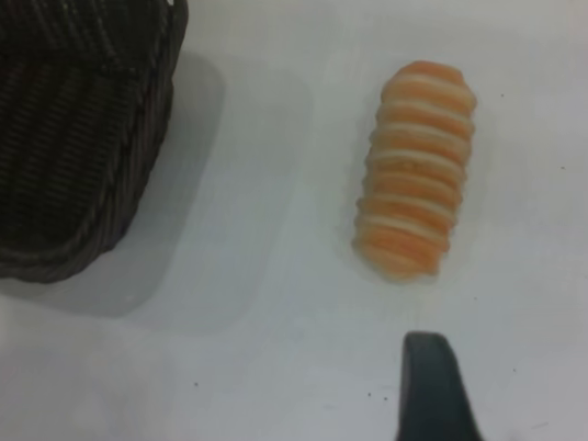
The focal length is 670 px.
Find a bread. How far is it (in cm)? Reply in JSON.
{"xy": [415, 169], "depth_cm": 41.0}
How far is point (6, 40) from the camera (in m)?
0.493
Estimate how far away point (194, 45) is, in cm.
50.7
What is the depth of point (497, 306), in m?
0.416
